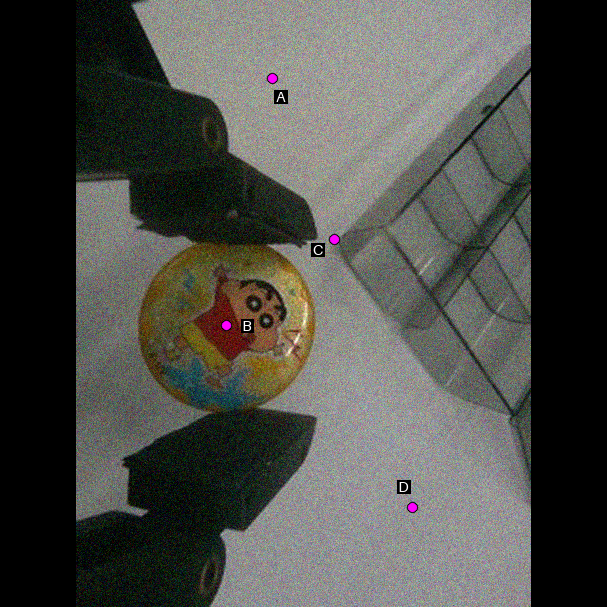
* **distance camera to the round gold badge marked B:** 3.4 in.
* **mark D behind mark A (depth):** 2.1 in.
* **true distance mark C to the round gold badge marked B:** 5.1 in.
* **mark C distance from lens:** 8.1 in.
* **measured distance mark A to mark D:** 9.4 in.
